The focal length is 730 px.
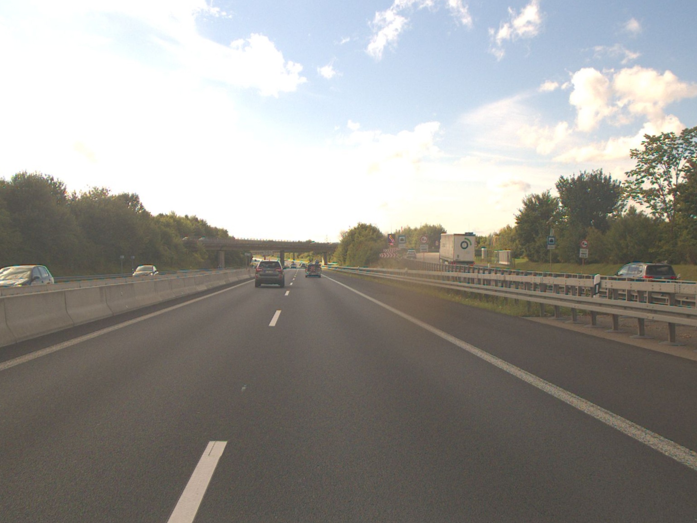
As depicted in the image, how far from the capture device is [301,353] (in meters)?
12.6

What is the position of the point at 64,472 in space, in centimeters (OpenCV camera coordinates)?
(-210, 148, 536)

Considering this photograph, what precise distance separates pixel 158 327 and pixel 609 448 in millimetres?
13027

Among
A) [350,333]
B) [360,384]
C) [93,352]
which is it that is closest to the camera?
[360,384]

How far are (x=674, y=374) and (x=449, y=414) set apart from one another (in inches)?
187

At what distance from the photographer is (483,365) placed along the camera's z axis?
11.4 m

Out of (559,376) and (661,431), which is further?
(559,376)

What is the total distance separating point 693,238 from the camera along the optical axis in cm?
4922

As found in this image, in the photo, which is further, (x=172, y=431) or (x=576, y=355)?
(x=576, y=355)

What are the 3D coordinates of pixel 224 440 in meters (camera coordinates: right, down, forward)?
(-1.08, 1.49, 6.37)

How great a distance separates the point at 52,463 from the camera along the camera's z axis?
18.3 feet

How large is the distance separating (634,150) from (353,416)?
186 ft

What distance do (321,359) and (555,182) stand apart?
70479mm

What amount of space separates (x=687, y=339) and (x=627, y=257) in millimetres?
48209

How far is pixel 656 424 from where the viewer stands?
7250 millimetres

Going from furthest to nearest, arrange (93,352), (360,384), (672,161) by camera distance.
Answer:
1. (672,161)
2. (93,352)
3. (360,384)

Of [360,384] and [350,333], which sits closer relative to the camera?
[360,384]

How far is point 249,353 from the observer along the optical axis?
12389 millimetres

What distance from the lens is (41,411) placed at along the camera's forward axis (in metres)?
7.51

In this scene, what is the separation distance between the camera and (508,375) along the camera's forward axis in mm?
10329

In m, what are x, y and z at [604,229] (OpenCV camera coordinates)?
(24.30, -2.88, 69.99)

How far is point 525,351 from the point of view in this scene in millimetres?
13257

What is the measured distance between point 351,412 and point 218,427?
59.1 inches
